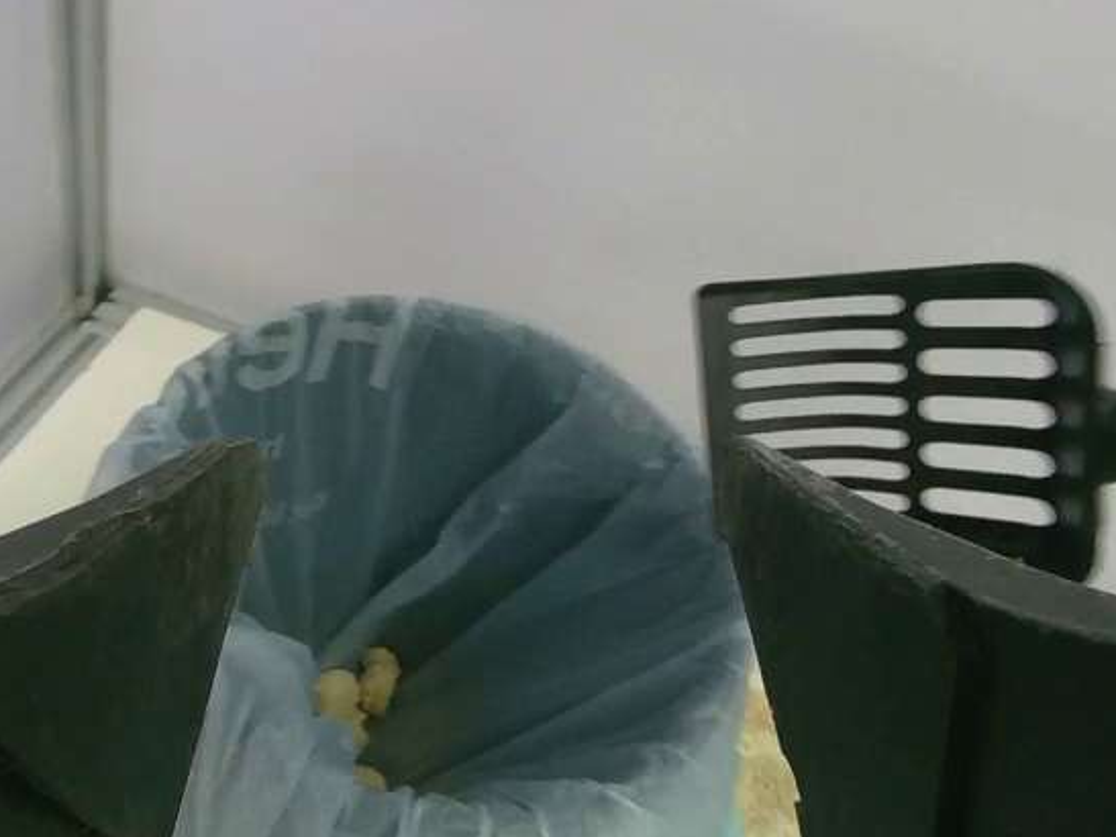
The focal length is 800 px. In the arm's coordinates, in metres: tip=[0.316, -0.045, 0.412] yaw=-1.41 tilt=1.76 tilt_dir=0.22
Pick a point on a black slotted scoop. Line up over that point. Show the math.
Black slotted scoop: at (943, 390)
Where the gripper would land: (342, 755)
Error right in the picture ~ 0.152 m
Error up in the picture ~ 0.083 m
Picture right, in the arm's axes = (cos(yaw), sin(yaw)) = (cos(-1.41), sin(-1.41)) = (0.160, -0.987)
Picture up, in the arm's axes = (-sin(yaw), cos(yaw)) = (0.987, 0.160)
Move = error right * picture right + error up * picture up = 0.152 * (0.160, -0.987) + 0.083 * (0.987, 0.160) = (0.106, -0.137) m
Target = tip + move = (0.316, -0.045) + (0.106, -0.137) = (0.422, -0.182) m
Length of the move = sqrt(0.106**2 + (-0.137)**2) = 0.173 m
Lined up before moving (within 0.02 m)? 0.173 >= 0.02, so no
